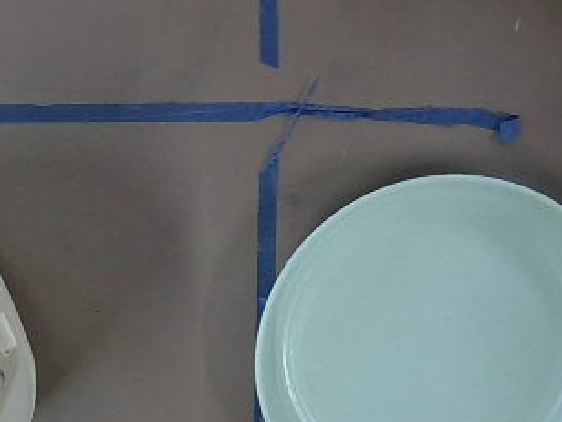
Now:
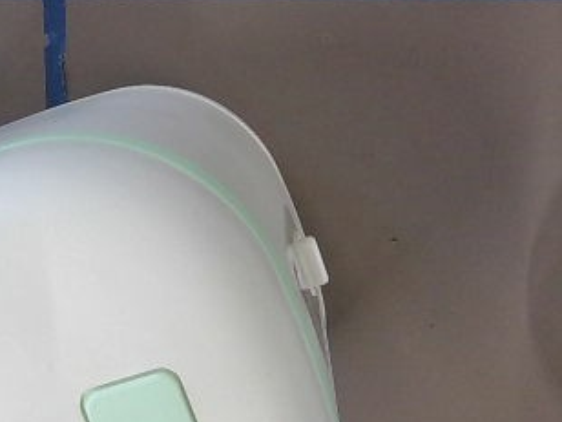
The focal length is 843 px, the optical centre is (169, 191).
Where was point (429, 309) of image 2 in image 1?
[129, 366]
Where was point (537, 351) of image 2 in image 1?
[215, 394]
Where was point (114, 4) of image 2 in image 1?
out of view
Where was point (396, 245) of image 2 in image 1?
[99, 316]
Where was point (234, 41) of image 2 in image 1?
out of view
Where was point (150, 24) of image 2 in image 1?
out of view
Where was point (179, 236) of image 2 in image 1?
out of view
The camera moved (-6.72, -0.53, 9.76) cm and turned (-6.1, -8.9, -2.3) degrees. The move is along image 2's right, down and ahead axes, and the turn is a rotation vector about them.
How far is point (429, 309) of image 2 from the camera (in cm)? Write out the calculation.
In image 1: (129, 366)
Lens distortion: small
Corrected for the turn = (129, 366) rotated by (6.1, 8.9, 2.3) degrees = (255, 275)
Parallax in x = 255 − 429 = -174 px
Pixels from centre = 255 − 169 = 86 px
Depth = (focal length × move right − pixels from centre × move ahead) ÷ parallax = (843 × (-6.72) − 86 × 9.76) ÷ (-174) = (-5664.96 − 839.36) ÷ (-174) = -6504.32 ÷ (-174) = 37.4 cm
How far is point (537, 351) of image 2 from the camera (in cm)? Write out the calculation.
In image 1: (215, 394)
Lens distortion: small
Corrected for the turn = (215, 394) rotated by (6.1, 8.9, 2.3) degrees = (340, 308)
Parallax in x = 340 − 537 = -197 px
Pixels from centre = 340 − 169 = 171 px
Depth = (focal length × move right − pixels from centre × move ahead) ÷ parallax = (843 × (-6.72) − 171 × 9.76) ÷ (-197) = (-5664.96 − 1668.96) ÷ (-197) = -7333.92 ÷ (-197) = 37.2 cm
